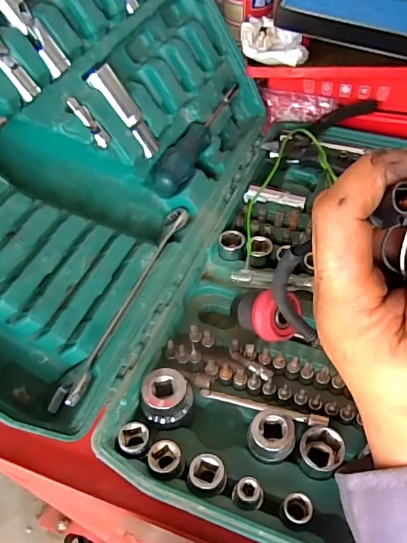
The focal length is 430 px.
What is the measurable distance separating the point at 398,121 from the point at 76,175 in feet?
1.291

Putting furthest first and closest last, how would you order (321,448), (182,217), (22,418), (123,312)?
(182,217) > (123,312) > (321,448) > (22,418)

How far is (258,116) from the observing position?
56.1 cm

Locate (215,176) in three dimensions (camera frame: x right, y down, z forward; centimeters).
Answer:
(1.5, -9.4, 47.9)

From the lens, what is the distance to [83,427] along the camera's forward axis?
30.2 cm

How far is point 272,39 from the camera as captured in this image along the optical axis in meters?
0.514

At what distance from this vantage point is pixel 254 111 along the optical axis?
22.22 inches

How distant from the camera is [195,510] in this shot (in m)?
0.261

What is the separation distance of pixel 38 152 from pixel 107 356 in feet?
0.539

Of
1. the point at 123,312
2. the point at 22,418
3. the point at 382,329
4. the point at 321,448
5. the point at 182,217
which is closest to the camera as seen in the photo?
the point at 382,329

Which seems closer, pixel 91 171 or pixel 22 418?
pixel 22 418

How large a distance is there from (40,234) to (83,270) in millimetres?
40

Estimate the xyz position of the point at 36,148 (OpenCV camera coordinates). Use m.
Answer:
(-0.124, -0.088, 0.353)

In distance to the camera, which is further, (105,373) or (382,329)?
(105,373)

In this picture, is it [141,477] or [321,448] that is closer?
[141,477]

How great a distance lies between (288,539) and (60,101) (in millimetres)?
351

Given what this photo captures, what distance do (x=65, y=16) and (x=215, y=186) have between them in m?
0.187

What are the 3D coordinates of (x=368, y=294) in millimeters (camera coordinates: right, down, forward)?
(67, 11, 171)

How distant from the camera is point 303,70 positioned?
0.486 meters

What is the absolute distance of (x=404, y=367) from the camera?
16.3cm

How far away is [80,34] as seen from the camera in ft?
1.267

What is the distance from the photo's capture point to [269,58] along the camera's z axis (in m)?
0.495

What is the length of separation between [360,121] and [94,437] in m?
0.474
